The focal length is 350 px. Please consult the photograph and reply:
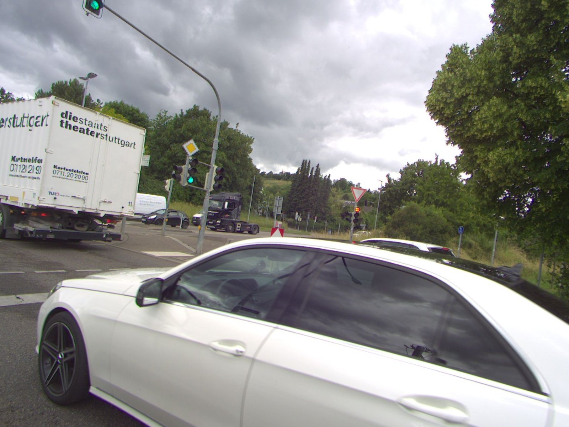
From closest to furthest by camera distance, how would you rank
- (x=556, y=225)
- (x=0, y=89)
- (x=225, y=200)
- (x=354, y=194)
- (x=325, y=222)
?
(x=556, y=225), (x=354, y=194), (x=225, y=200), (x=0, y=89), (x=325, y=222)

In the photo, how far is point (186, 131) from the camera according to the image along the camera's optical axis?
56901 millimetres

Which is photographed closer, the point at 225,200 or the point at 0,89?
the point at 225,200

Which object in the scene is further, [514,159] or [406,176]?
[406,176]

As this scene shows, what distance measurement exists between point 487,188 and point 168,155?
51.4 meters

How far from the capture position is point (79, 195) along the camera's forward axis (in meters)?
9.09

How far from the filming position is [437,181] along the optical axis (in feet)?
115

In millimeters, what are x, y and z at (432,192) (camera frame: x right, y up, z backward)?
(13932, 1893, -32478)

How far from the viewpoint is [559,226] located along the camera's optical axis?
35.2 ft

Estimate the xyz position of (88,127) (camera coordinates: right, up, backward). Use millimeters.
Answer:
(-4959, 2096, -9134)

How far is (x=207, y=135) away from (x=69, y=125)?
50709 mm

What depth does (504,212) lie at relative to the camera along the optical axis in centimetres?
1160

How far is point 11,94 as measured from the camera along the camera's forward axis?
190 feet

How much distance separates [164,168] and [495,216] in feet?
169

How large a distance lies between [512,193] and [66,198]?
12825 mm

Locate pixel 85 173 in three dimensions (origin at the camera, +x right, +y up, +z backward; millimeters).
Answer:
(-5022, 971, -9093)

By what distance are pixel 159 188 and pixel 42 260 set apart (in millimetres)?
48478

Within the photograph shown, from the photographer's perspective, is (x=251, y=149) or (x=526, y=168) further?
(x=251, y=149)

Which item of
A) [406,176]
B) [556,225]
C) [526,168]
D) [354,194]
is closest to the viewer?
[526,168]

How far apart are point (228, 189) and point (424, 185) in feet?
116

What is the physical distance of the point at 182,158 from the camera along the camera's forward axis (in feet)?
183

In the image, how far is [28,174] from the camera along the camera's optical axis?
355 inches

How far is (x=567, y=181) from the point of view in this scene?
30.1 ft
